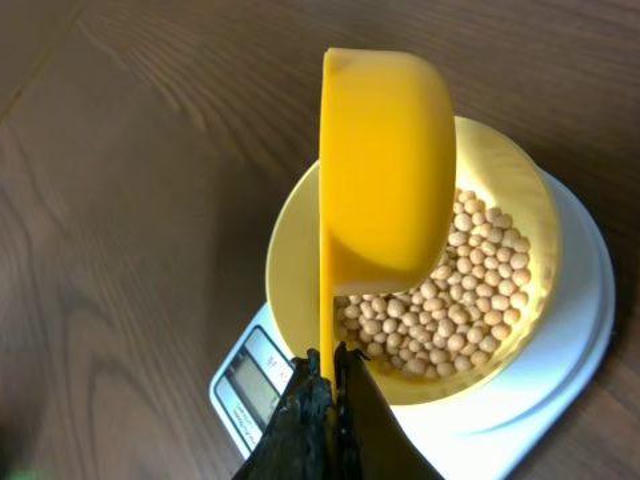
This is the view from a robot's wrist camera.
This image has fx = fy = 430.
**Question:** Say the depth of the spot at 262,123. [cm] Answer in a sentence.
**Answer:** The spot at 262,123 lies at roughly 36.9 cm from the camera.

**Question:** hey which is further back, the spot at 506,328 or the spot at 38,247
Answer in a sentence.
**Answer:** Of the spot at 506,328 and the spot at 38,247, the one with the larger depth is the spot at 38,247.

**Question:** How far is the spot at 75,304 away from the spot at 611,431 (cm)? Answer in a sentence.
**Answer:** The Euclidean distance from the spot at 75,304 to the spot at 611,431 measures 43.1 cm.

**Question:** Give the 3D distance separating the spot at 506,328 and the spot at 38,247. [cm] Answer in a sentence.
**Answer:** The real-world distance between the spot at 506,328 and the spot at 38,247 is approximately 51.6 cm.

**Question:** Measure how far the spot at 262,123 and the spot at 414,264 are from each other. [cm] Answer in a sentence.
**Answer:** The vector from the spot at 262,123 to the spot at 414,264 has a length of 29.9 cm.

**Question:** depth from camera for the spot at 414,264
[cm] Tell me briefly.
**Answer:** The depth of the spot at 414,264 is 9.7 cm.

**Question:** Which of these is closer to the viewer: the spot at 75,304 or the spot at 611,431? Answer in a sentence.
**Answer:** Of the spot at 75,304 and the spot at 611,431, the shallower in depth is the spot at 611,431.

